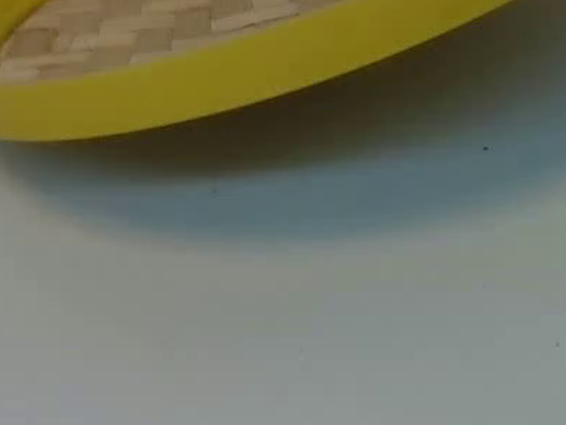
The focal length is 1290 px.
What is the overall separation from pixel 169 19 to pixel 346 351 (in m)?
0.175

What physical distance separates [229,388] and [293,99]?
0.439ft

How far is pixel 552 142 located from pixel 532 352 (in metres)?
0.093

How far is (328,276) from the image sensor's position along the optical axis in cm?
36.7

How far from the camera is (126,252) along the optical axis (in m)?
0.393

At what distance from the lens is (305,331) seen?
35.1cm

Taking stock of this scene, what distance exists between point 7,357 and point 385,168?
0.402 ft

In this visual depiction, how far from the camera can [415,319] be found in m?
0.346

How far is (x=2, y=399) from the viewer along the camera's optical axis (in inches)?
13.90

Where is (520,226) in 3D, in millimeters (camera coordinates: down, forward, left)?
(4, 368, -68)

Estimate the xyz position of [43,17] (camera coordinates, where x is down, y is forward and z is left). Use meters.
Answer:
(-0.068, 0.490, 0.083)

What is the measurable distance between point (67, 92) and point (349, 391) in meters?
0.106

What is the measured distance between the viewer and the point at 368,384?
0.330m

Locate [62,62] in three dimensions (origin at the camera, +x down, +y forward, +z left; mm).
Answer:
(-48, 447, 70)

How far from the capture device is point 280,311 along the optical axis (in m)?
0.359

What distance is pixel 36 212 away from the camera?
41.8 cm

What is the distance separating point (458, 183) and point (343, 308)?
6.1 centimetres

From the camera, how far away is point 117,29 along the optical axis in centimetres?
47.1
